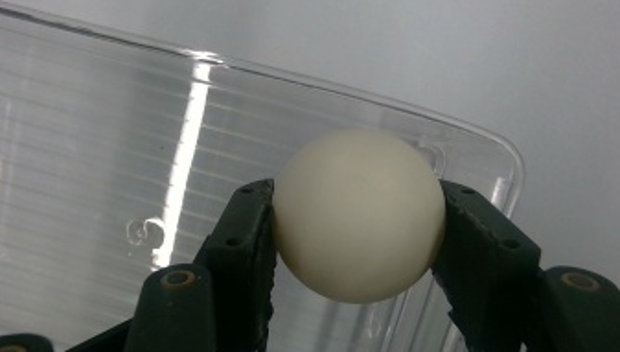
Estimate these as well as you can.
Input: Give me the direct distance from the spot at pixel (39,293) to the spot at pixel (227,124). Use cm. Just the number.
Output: 13.1
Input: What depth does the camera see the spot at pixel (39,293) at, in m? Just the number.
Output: 0.201
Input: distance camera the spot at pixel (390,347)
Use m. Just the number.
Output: 0.188
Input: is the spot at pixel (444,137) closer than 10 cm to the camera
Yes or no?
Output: No.
